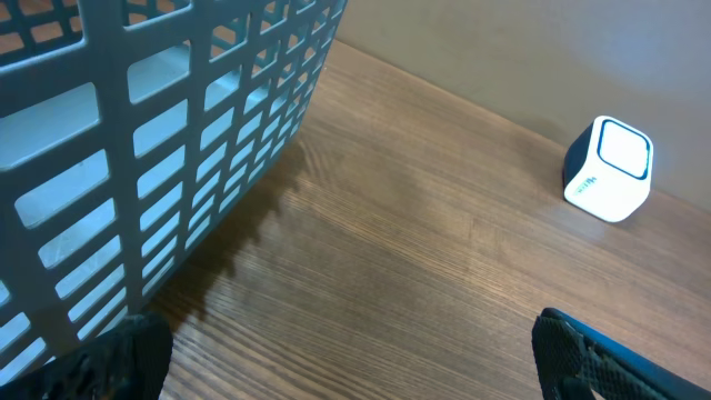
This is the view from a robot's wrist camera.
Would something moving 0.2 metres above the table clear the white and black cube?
yes
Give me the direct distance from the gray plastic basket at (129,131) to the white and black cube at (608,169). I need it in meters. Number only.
0.53
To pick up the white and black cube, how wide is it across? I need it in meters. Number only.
0.11
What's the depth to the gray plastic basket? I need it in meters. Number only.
0.11
